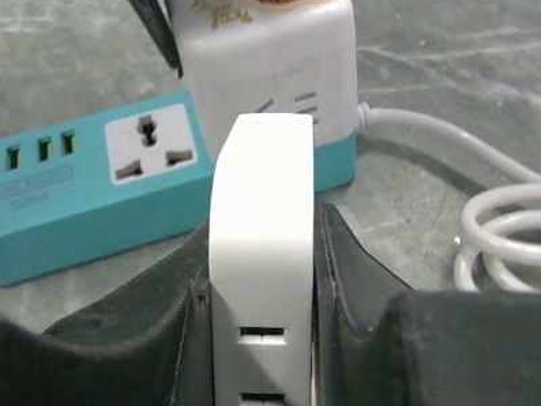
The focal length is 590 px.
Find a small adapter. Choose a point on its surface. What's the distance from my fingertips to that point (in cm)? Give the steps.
Where the fingertips would meet: pixel (280, 217), depth ≈ 14.9 cm
Small adapter: pixel (78, 190), depth ≈ 22.3 cm
Forward = object depth - fingertip depth = 22.3 - 14.9 = 7.4 cm
Right of the fingertips ≈ -7.9 cm
Down from the fingertips ≈ -0.1 cm
Total distance = √(forward² + right² + down²) = √(7.4² + (-7.9)² + (-0.1)²) = 10.8 cm
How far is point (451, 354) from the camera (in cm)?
3.5
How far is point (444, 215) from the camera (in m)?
0.25
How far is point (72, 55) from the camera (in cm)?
31.2
